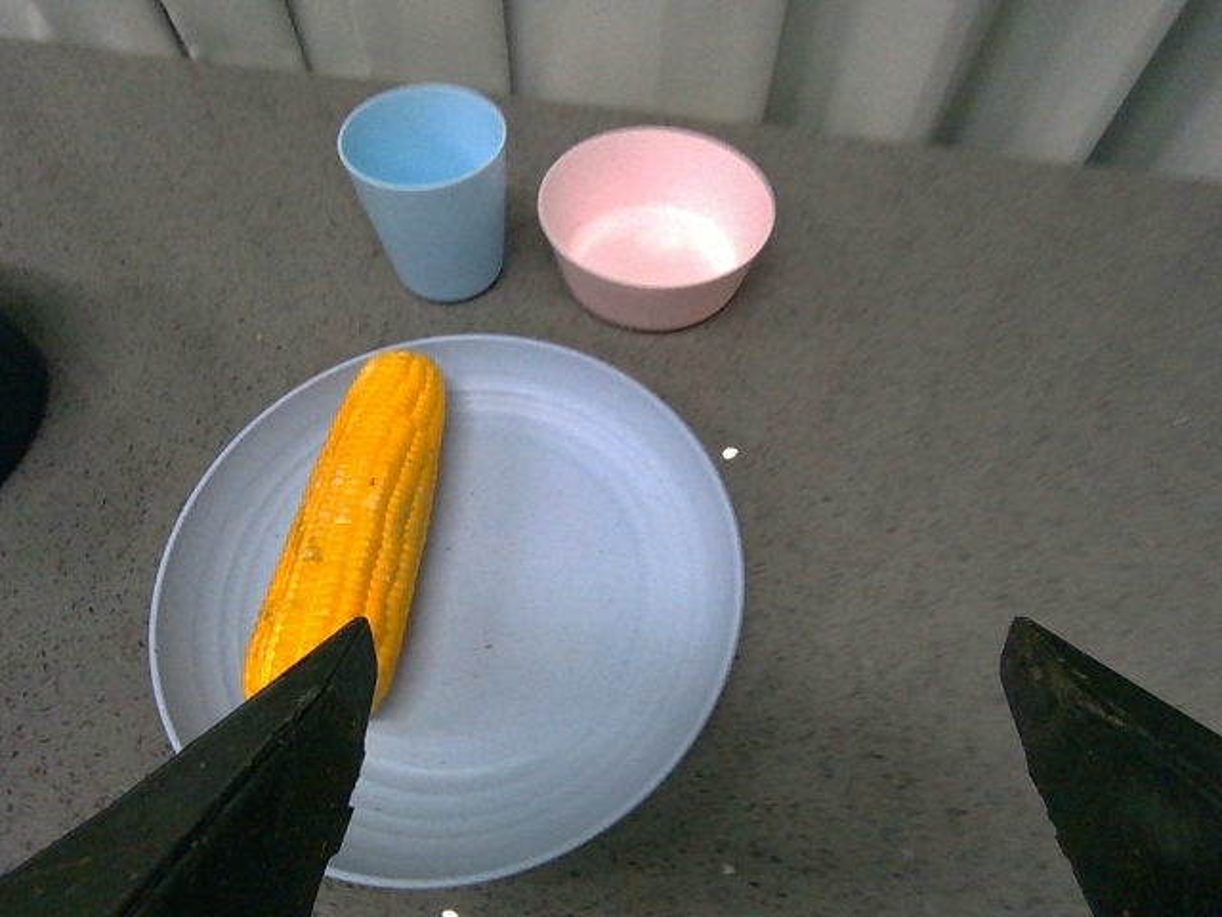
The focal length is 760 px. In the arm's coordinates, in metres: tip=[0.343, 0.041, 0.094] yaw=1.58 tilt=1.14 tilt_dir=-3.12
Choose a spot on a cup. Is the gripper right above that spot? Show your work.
Cup: at (422, 148)
Where the gripper would land: (640, 864)
Error right in the picture ~ -0.108 m
Error up in the picture ~ 0.311 m
Picture right, in the arm's axes = (cos(yaw), sin(yaw)) = (cos(1.58), sin(1.58)) = (-0.009, 1.000)
Picture up, in the arm's axes = (-sin(yaw), cos(yaw)) = (-1.000, -0.009)
Move = error right * picture right + error up * picture up = -0.108 * (-0.009, 1.000) + 0.311 * (-1.000, -0.009) = (-0.310, -0.111) m
Goal = tip + move = (0.343, 0.041) + (-0.310, -0.111) = (0.033, -0.070) m
Distance to move = sqrt((-0.310)**2 + (-0.111)**2) = 0.329 m
Lined up (within 0.02 m)? 0.329 >= 0.02, so no
